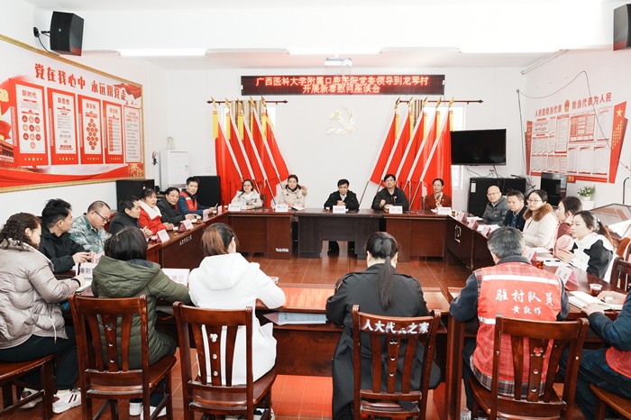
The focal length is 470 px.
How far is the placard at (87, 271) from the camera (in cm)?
342.0
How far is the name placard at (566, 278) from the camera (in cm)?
342.1
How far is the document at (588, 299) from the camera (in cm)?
297.3
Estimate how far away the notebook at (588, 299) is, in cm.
297.3
